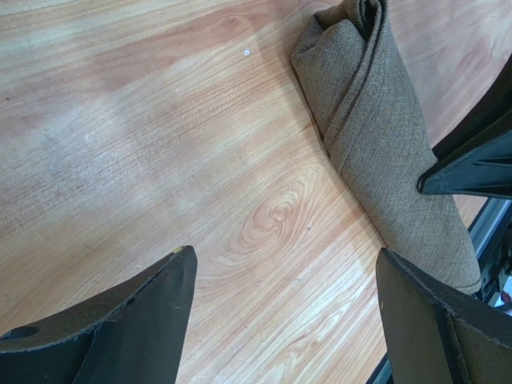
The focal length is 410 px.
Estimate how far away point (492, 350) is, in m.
0.066
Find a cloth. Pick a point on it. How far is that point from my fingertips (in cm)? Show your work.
Where the fingertips would meet: at (285, 259), depth ≈ 14.9 cm
Cloth: at (347, 60), depth ≈ 22.0 cm
Ahead = object depth − fingertip depth = 22.0 − 14.9 = 7.1 cm
Right of the fingertips ≈ 3.3 cm
Down from the fingertips ≈ -9.9 cm
Total distance = √(ahead² + right² + down²) = √(7.1² + 3.3² + (-9.9)²) = 12.6 cm
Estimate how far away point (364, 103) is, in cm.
22.9
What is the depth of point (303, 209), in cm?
24.3
